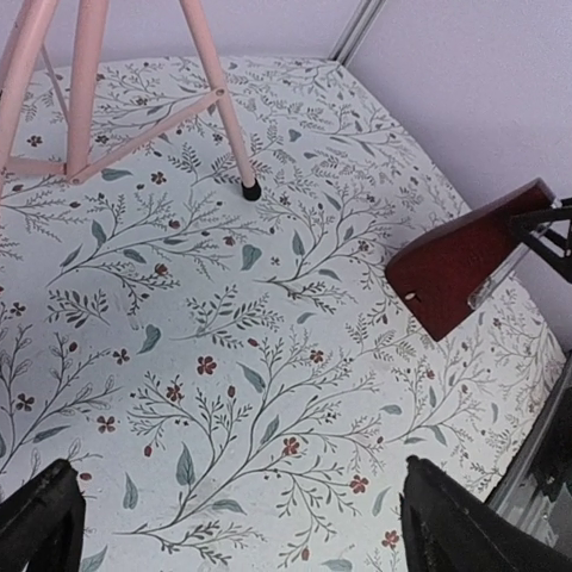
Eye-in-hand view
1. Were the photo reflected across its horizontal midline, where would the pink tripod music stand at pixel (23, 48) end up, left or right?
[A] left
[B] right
A
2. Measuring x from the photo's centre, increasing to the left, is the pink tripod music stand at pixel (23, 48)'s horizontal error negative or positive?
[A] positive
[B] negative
A
